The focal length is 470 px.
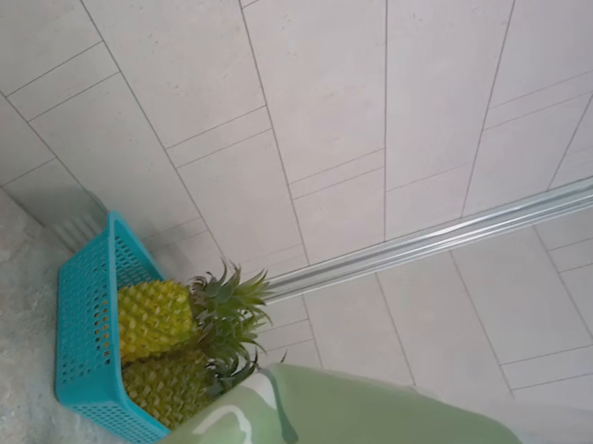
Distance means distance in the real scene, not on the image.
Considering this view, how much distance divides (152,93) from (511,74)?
16.15 inches

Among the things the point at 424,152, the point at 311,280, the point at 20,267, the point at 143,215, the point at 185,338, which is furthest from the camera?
the point at 311,280

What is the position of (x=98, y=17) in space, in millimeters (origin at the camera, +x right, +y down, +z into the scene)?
(-191, -186, 446)

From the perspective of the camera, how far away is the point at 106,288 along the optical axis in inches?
19.50

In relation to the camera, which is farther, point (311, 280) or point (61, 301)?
point (311, 280)

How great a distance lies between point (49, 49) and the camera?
44.3cm

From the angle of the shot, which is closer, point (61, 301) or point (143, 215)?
point (61, 301)

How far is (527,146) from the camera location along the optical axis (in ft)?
2.541

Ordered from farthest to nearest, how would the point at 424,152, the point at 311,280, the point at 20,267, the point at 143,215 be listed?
the point at 311,280
the point at 424,152
the point at 143,215
the point at 20,267

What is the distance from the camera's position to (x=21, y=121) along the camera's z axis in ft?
1.572

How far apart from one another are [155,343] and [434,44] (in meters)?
0.450

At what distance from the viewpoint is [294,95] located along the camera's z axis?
59.4 centimetres

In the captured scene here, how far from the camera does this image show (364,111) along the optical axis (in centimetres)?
64.3

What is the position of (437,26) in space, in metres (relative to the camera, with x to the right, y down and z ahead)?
(0.129, -0.181, 0.582)

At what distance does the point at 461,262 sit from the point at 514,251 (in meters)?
0.077

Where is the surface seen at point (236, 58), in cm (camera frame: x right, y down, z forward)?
(-6.9, -16.2, 53.2)

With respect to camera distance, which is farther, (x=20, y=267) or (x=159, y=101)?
(x=159, y=101)

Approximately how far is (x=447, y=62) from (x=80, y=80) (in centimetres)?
40.5

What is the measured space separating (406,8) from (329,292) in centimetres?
46.8

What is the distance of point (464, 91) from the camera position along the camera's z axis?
66.2 centimetres

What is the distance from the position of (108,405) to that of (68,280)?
169mm

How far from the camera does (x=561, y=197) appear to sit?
0.910 meters

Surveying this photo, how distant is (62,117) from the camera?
49.8 cm
